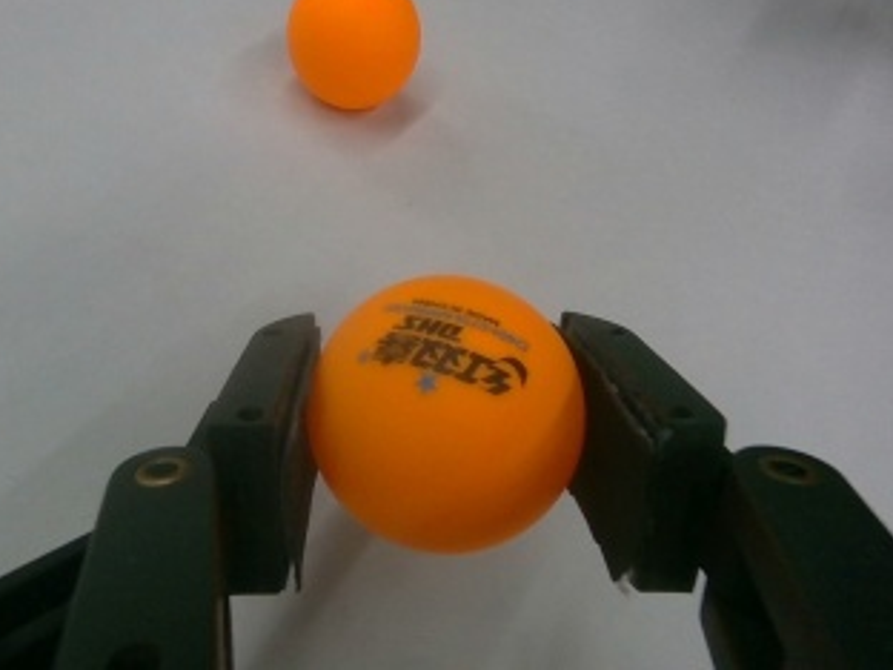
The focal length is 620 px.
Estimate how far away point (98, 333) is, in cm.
13.9
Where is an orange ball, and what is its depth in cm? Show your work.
Location: (353, 21)
Edges: (290, 45), (419, 45)
Size in the image = 419 - 290 = 129 px
Physical size: about 3.7 cm
Distance from the camera = focal length * physical size / size in the image = 620 * 3.7 / 129 = 17.8 cm
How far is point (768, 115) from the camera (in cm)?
23.9
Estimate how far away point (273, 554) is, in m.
0.07
